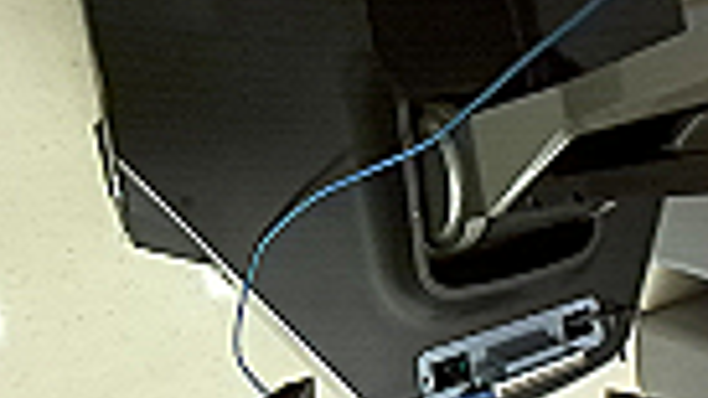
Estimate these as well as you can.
Prompt: Depth reading at the spot at pixel (x=540, y=276) (centimetres)? Roughly is fine.
Response: About 44 cm.

Prompt: Depth reading at the spot at pixel (x=359, y=348) (centimetres)? Roughly is fine.
Response: About 41 cm.

Prompt: Depth reading at the spot at pixel (x=54, y=369) (centimetres)? Roughly is fine.
Response: About 65 cm.

Prompt: Depth reading at the spot at pixel (x=359, y=7) (centimetres)? Roughly is fine.
Response: About 41 cm.

Prompt: Depth reading at the spot at pixel (x=462, y=323) (centimetres)? Roughly is fine.
Response: About 44 cm.

Prompt: Depth reading at the spot at pixel (x=64, y=214) (centimetres)? Roughly is fine.
Response: About 64 cm.

